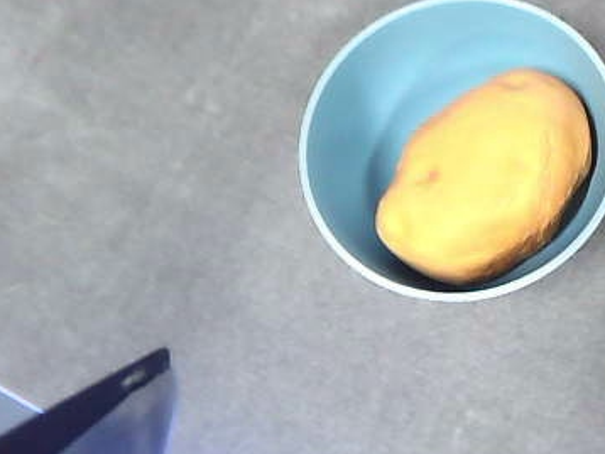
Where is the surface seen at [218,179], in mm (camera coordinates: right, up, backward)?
(-39, 22, -367)

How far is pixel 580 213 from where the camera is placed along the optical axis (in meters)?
0.284

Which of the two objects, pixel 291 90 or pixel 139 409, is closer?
pixel 139 409

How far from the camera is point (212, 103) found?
1.242 ft

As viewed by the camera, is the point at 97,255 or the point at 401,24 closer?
the point at 401,24

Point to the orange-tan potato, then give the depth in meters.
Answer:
(489,178), 0.269 meters

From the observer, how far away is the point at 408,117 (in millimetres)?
332

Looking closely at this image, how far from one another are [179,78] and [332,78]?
11.3 centimetres

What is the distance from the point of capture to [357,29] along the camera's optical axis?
0.366 metres

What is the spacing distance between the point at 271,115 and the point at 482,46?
0.355 ft

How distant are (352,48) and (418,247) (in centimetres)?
8.6

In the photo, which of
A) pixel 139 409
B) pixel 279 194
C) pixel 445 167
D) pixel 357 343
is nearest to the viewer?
pixel 139 409

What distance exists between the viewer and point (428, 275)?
286 mm

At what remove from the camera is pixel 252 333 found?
0.342 metres

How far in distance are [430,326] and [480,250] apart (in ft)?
0.197

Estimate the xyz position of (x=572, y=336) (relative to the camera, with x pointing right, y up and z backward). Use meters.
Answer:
(0.109, -0.045, -0.299)

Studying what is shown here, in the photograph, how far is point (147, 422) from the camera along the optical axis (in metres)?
0.101

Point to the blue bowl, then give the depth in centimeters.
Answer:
[342, 122], 31.2 centimeters

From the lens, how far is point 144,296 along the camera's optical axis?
0.362 m
